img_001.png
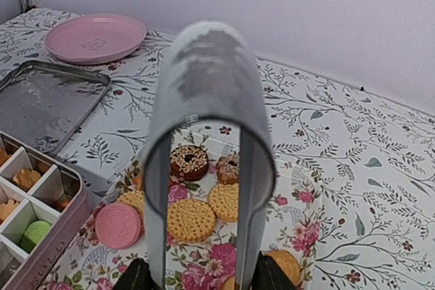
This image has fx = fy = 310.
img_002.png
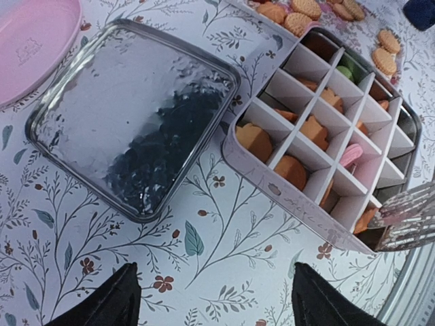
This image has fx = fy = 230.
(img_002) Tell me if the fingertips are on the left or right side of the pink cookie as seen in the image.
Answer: left
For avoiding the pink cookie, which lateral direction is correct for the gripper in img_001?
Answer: right
